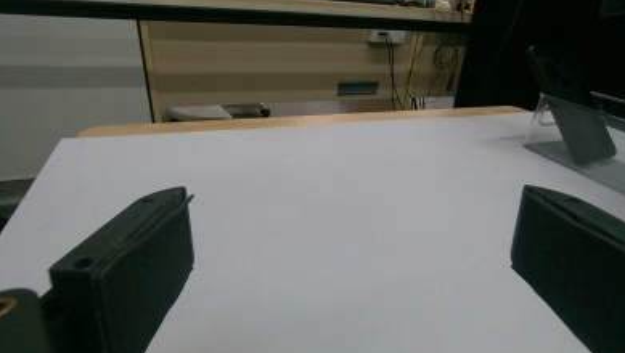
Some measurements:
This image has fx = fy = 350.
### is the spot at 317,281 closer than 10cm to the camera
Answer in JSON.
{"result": false}

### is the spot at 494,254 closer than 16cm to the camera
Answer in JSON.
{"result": false}

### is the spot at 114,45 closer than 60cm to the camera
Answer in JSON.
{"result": false}

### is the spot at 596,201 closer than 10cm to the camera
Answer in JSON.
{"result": false}

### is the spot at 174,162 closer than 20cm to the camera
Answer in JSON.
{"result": false}

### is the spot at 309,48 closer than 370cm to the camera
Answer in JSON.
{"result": true}

